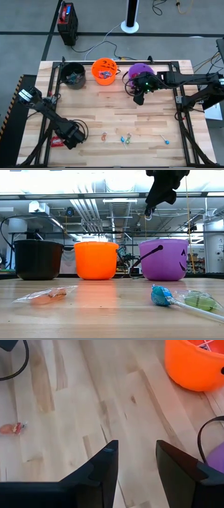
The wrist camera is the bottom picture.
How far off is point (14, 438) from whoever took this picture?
37.0 centimeters

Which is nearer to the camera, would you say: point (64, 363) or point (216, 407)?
point (216, 407)

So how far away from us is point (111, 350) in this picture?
41.0 centimeters

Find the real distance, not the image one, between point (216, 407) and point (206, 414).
2.8 centimeters

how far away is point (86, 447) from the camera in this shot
33.9 centimeters

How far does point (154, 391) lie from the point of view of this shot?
35.6 centimeters

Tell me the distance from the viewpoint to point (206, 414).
32.1 centimeters

